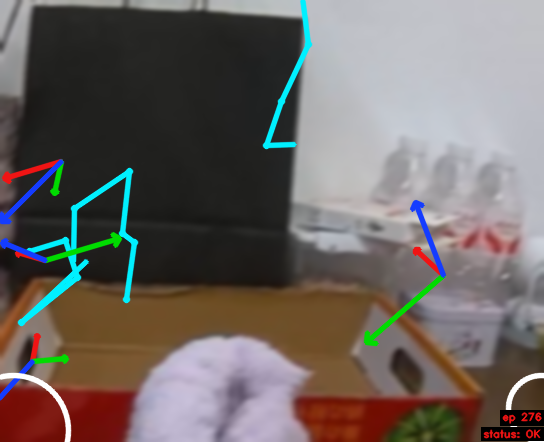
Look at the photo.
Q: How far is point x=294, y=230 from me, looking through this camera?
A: 60.4 centimeters
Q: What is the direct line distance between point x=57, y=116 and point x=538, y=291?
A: 57.3 centimeters
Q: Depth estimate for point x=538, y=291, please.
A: 71.5 centimeters
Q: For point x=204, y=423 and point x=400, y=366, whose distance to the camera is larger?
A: point x=400, y=366
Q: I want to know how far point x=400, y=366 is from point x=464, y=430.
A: 13.0 centimeters
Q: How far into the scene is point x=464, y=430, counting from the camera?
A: 39.0 centimeters
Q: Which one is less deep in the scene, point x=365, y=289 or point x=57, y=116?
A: point x=57, y=116
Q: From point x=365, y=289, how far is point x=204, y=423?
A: 50.3 centimeters
